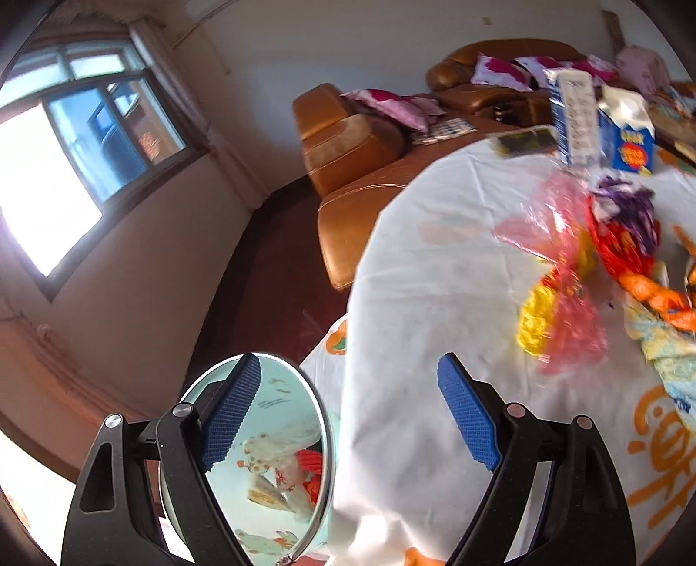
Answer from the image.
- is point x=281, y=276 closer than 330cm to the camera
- Yes.
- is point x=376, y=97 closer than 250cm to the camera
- Yes.
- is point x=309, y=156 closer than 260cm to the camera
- Yes.
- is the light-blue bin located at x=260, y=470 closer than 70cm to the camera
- Yes.
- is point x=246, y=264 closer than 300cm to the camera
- Yes.
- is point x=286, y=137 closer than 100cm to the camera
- No.
